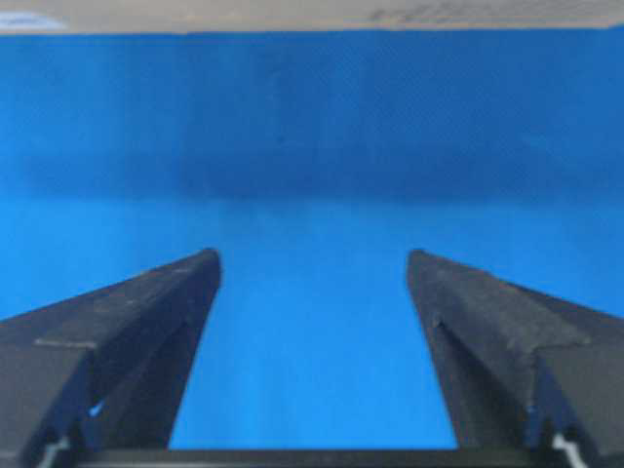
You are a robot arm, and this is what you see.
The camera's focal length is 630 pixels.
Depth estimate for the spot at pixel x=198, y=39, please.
19.4 centimeters
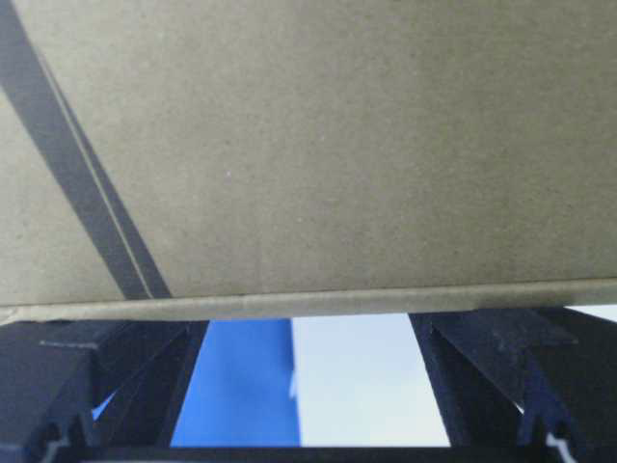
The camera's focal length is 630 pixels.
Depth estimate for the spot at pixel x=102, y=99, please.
9.0 centimeters
